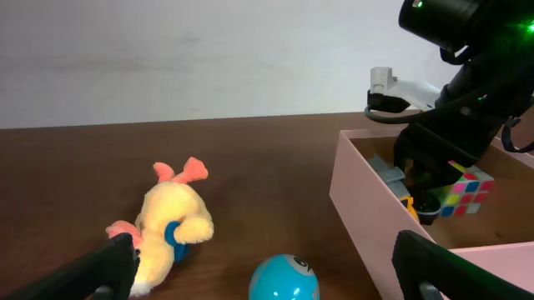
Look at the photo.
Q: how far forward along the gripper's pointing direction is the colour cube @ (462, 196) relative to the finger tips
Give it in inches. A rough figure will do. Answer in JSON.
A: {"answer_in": 8}
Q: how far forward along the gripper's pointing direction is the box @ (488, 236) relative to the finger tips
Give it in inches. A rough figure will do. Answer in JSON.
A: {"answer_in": 7}
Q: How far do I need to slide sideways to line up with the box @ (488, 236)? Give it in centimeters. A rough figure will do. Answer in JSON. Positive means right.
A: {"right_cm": 27}
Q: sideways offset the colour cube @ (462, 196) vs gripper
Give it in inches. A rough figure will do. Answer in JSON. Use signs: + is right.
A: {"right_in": 10}
